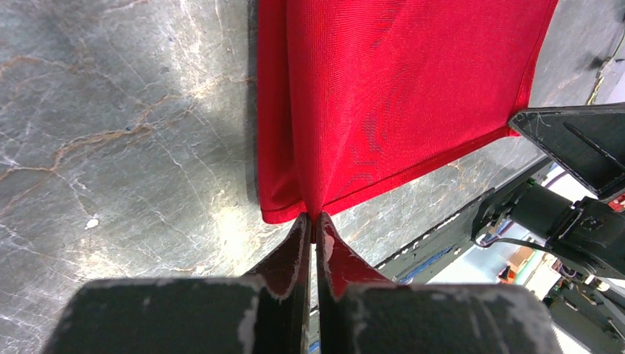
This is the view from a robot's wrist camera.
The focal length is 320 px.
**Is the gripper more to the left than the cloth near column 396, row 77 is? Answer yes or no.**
Yes.

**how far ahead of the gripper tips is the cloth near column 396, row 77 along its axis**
6.6 cm.

